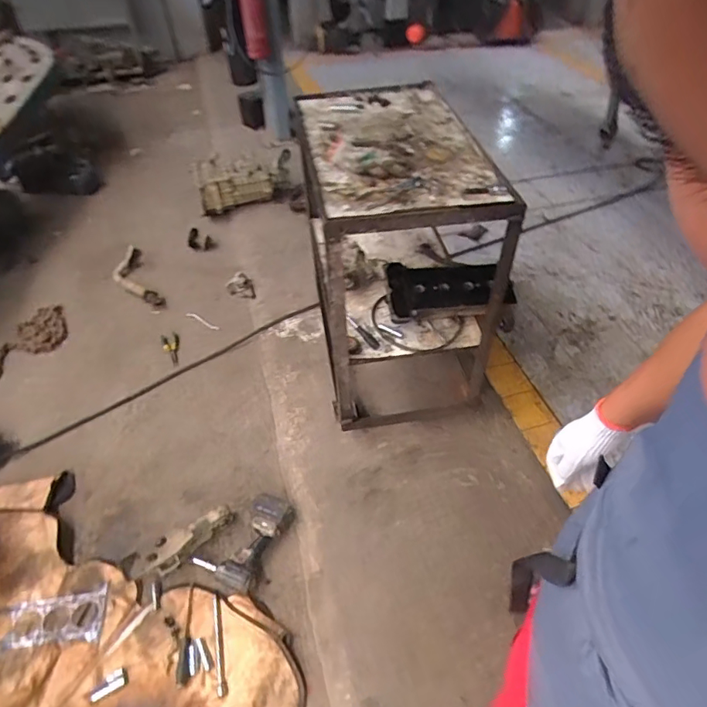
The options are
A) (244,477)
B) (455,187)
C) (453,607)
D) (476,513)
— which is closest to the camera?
(455,187)

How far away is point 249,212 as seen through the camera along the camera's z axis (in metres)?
2.744

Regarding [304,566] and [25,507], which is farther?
[25,507]

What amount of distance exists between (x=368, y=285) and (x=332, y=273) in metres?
0.425

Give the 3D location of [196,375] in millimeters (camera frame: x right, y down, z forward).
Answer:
(-609, 85, 1931)

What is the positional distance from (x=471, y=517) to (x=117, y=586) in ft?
3.424

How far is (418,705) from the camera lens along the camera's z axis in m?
1.165

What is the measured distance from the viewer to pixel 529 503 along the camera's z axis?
5.020 ft

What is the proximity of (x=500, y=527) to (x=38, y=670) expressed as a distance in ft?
4.246

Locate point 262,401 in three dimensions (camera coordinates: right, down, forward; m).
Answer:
(-0.344, 0.183, 1.885)

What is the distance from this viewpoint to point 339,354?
54.52 inches

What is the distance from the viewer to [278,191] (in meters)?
2.708

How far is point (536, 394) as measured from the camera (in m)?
1.807

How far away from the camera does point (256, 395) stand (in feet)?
6.229

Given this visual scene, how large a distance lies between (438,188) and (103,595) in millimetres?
1421

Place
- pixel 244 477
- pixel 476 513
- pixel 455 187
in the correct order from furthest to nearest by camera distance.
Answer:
pixel 244 477, pixel 476 513, pixel 455 187

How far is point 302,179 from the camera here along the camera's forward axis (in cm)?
266.1

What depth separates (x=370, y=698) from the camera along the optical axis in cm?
118.5

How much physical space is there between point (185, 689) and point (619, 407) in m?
1.234

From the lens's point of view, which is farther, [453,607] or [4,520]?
[4,520]

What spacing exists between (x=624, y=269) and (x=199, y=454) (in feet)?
6.508

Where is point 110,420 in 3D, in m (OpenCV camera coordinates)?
(-0.903, 0.248, 1.851)

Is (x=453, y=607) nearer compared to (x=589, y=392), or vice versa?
(x=453, y=607)
